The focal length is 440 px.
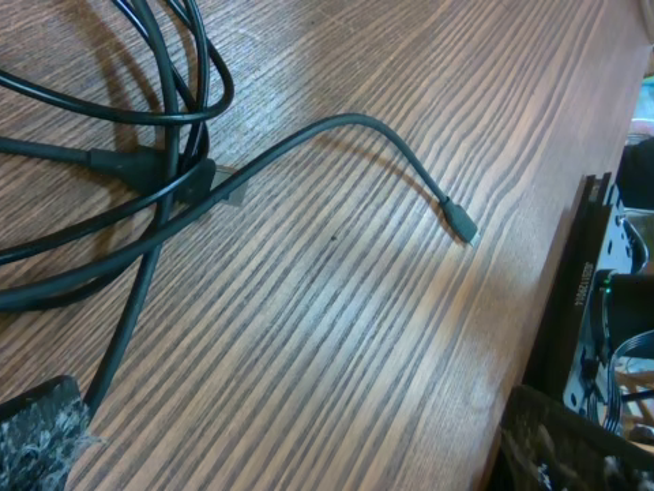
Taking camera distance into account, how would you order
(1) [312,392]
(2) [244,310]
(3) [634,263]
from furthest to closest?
(3) [634,263] > (1) [312,392] > (2) [244,310]

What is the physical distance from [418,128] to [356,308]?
11.0 centimetres

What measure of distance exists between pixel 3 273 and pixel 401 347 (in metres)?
0.17

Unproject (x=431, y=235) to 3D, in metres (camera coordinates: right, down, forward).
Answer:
(0.058, -0.006, 0.250)

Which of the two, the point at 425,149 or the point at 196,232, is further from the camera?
the point at 425,149

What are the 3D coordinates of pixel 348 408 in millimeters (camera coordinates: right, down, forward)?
(9, 72, 197)

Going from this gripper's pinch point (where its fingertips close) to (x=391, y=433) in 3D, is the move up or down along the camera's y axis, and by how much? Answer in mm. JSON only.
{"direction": "down", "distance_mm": 57}

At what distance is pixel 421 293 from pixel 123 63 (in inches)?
6.94

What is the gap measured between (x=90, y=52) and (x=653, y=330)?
1.210ft

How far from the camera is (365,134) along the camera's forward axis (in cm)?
21.7

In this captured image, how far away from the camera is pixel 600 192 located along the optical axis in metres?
0.41

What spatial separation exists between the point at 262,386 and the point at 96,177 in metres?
0.09

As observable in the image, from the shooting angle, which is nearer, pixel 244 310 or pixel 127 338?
pixel 127 338

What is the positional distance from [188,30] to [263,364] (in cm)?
12.6

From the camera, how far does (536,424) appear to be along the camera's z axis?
8.6 centimetres

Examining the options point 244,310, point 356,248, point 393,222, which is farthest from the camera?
point 393,222

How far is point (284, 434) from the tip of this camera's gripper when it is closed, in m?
0.09

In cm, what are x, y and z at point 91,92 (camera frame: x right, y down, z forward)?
(-7.2, -4.7, 13.1)

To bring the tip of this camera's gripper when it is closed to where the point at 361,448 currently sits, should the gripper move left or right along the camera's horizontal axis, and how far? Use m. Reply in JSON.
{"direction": "right", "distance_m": 0.022}

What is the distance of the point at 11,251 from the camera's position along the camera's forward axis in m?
0.10

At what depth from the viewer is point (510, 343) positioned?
30.8 centimetres

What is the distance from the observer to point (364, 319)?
208 mm

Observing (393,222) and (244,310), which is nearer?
(244,310)

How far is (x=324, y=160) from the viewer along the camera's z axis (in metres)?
0.20

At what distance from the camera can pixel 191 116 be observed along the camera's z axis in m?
0.13

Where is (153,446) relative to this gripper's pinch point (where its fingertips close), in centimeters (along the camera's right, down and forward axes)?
(-4.8, 3.0, 4.1)

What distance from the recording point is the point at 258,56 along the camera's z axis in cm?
17.5
